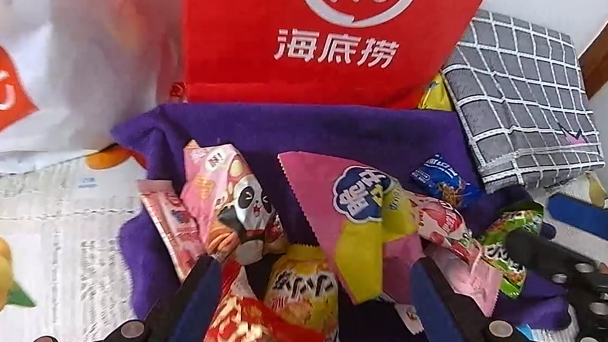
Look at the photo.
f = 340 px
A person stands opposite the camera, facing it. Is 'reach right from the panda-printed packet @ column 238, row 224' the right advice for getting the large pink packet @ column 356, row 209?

No.

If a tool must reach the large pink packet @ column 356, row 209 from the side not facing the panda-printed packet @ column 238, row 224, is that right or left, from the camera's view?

Right.

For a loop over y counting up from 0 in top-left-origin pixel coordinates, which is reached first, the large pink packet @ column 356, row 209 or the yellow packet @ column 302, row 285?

The large pink packet.

